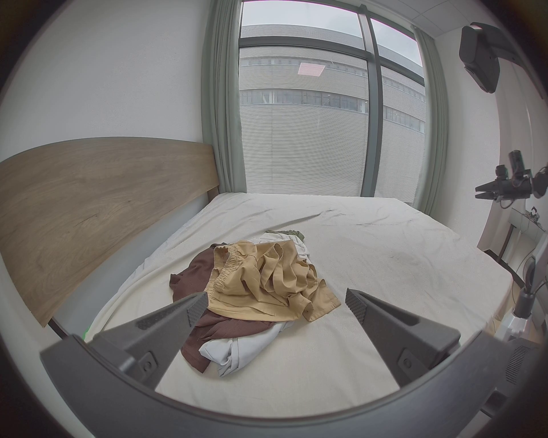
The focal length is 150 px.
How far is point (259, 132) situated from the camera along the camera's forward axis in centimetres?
132.7

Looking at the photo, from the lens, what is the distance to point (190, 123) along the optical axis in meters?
0.930

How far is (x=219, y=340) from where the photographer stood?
220 millimetres

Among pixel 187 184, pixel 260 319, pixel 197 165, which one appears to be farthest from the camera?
pixel 197 165

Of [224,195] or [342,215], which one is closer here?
[342,215]

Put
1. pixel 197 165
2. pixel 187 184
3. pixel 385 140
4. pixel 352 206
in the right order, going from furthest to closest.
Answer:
pixel 385 140
pixel 352 206
pixel 197 165
pixel 187 184

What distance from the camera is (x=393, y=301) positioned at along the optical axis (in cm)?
32.8

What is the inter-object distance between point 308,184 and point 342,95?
105.0cm

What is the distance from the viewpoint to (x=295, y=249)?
395 mm

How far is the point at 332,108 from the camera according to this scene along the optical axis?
1.233 metres

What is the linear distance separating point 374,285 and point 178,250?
29.01 inches

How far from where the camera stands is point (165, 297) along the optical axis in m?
0.335

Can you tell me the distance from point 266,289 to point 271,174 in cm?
130.5

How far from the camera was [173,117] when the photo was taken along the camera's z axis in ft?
2.350

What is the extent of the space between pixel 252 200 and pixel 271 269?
0.888m

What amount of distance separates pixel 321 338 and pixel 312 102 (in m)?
1.740

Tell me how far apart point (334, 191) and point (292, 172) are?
1.697 ft

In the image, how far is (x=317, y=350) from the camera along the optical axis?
9.54 inches

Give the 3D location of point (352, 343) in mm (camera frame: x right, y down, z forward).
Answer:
(177, 280, 243)

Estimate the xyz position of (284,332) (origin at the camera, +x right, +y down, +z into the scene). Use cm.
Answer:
(2.5, 26.1, 28.8)

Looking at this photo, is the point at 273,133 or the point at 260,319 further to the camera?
the point at 273,133

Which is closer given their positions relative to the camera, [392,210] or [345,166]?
[392,210]

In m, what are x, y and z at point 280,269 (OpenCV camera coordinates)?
(0.018, 0.123, 0.350)
